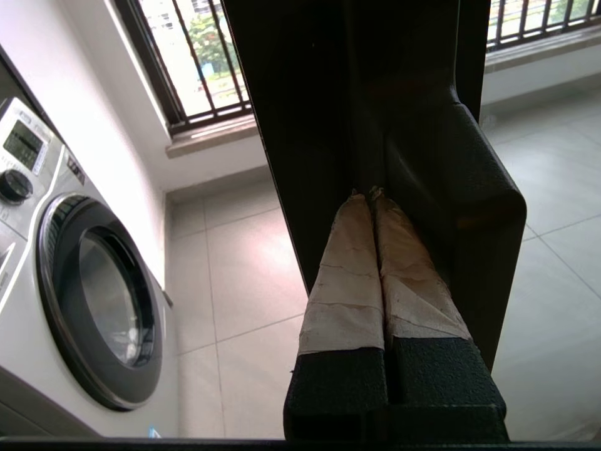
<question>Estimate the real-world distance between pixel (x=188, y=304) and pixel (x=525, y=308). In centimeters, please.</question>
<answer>approx. 116.5 cm</answer>
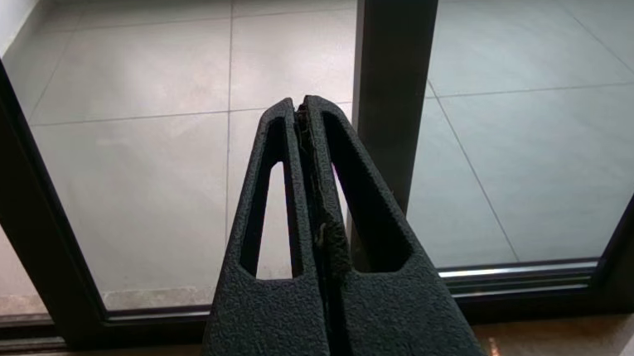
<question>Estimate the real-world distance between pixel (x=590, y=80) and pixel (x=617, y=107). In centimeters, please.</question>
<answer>approx. 11.5 cm</answer>
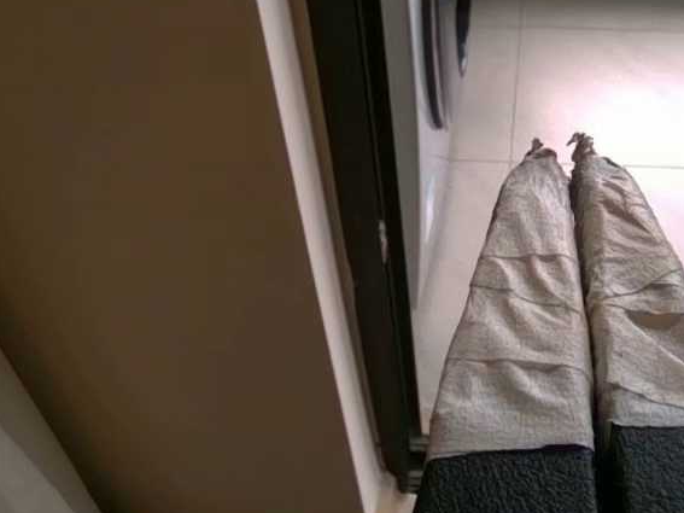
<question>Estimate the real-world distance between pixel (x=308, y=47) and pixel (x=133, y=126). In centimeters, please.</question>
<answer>approx. 11.7 cm</answer>
